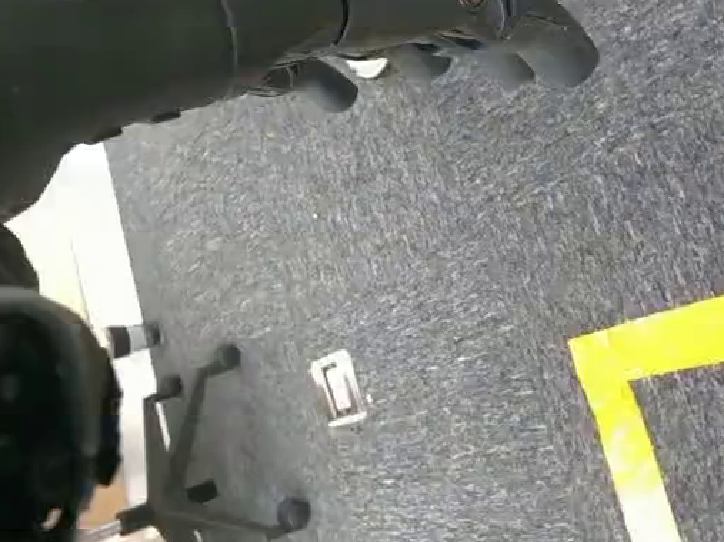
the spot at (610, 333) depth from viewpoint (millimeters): 549
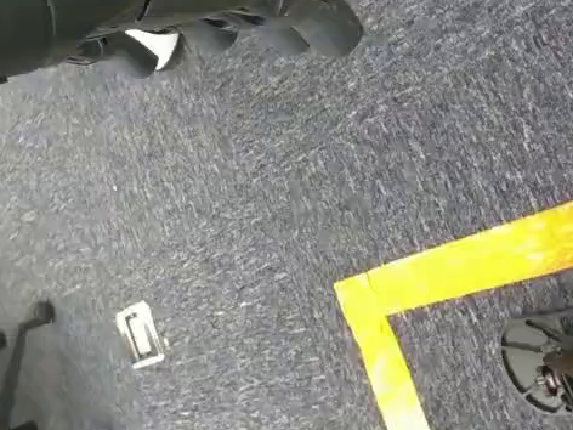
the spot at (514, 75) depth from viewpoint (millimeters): 483
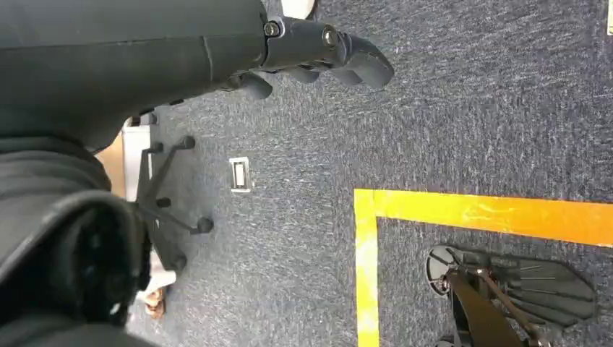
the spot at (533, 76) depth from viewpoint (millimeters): 413
